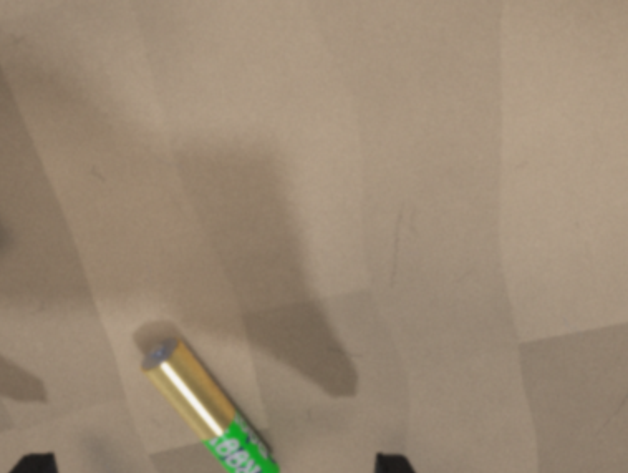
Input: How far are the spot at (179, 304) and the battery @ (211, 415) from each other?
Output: 26 millimetres.
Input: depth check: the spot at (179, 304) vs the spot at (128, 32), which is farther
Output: The spot at (179, 304).
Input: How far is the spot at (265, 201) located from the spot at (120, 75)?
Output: 35 millimetres.
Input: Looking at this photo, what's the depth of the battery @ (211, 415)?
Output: 112 millimetres.
